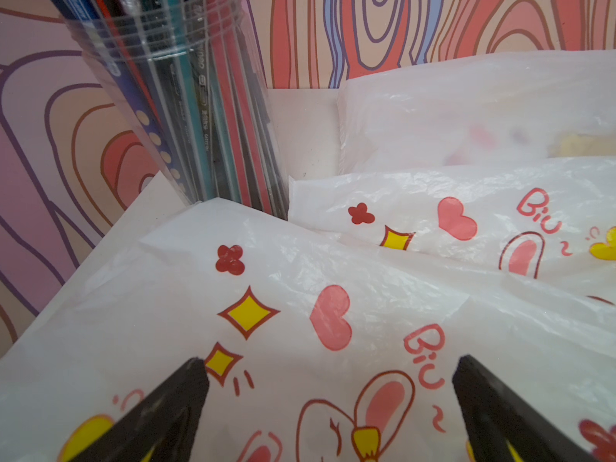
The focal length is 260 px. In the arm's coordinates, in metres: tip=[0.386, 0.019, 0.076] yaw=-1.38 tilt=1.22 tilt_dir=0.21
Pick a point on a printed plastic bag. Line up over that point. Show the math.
Printed plastic bag: pixel (536, 104)
Spot straight below the gripper: (335, 405)
Offset right in the picture ~ 0.208 m
Offset up in the picture ~ 0.235 m
Picture right, in the arm's axes = (cos(yaw), sin(yaw)) = (cos(-1.38), sin(-1.38)) = (0.190, -0.982)
Picture up, in the arm's axes = (-sin(yaw), cos(yaw)) = (0.982, 0.190)
Move = offset right * picture right + offset up * picture up = 0.208 * (0.190, -0.982) + 0.235 * (0.982, 0.190) = (0.270, -0.160) m
New position = tip + move = (0.386, 0.019) + (0.270, -0.160) = (0.656, -0.141) m
Distance to move = sqrt(0.270**2 + (-0.160)**2) = 0.314 m
Already lined up (within 0.02 m)? 0.314 >= 0.02, so no
